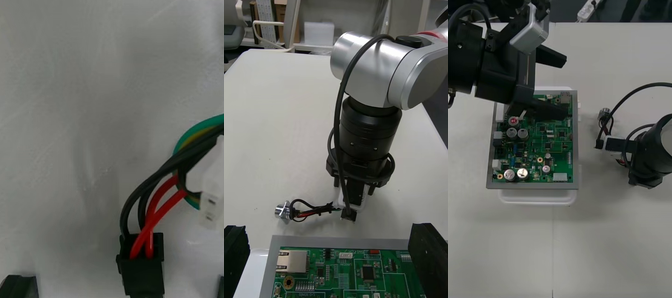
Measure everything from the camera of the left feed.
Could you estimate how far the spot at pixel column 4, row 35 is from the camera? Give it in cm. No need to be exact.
It's about 8 centimeters away.
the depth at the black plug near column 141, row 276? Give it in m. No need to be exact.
0.09 meters from the camera.
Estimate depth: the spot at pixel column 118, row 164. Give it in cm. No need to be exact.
The spot at pixel column 118, row 164 sits about 9 centimeters away.
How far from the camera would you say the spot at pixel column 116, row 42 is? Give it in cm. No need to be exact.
Around 8 centimeters.
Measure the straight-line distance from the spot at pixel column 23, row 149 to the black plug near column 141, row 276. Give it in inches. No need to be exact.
About 2 inches, straight-line.
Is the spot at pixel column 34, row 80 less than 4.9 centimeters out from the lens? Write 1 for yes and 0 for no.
0
